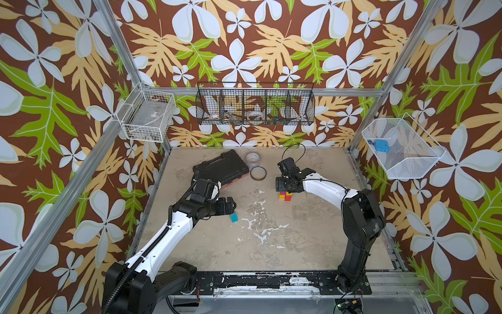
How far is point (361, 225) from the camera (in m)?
0.50
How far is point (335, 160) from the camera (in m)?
1.18
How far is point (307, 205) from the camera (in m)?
0.98
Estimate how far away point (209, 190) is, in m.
0.65
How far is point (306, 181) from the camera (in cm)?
65.4
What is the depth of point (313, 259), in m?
0.82
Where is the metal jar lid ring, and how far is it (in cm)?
(256, 172), 110.5 cm
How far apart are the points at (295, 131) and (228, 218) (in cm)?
65.0
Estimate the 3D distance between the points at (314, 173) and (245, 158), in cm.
52.0
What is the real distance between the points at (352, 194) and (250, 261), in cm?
51.4
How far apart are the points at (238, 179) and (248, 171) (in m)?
0.07
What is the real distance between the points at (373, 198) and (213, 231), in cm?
66.7
